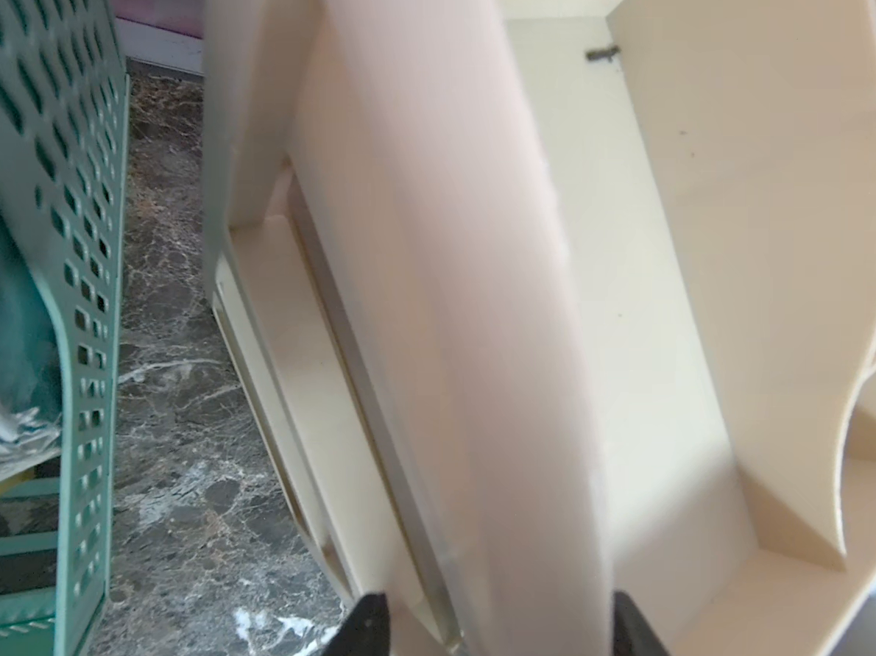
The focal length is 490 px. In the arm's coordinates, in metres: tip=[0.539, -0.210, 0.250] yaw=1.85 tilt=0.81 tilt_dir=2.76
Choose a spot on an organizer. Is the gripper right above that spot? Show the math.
Organizer: at (42, 101)
Going straight down, the gripper lands at: (277, 484)
Error right in the picture ≈ -0.092 m
Error up in the picture ≈ 0.119 m
Picture right, in the arm's axes = (cos(yaw), sin(yaw)) = (cos(1.85), sin(1.85)) = (-0.276, 0.961)
Picture up, in the arm's axes = (-sin(yaw), cos(yaw)) = (-0.961, -0.276)
Move = error right × picture right + error up × picture up = -0.092 × (-0.276, 0.961) + 0.119 × (-0.961, -0.276) = (-0.089, -0.121) m
Goal = tip + move = (0.539, -0.210) + (-0.089, -0.121) = (0.450, -0.331) m
Length of the move = √((-0.089)² + (-0.121)²) = 0.150 m
Lined up (within 0.02 m)? 0.150 ≥ 0.02, so no
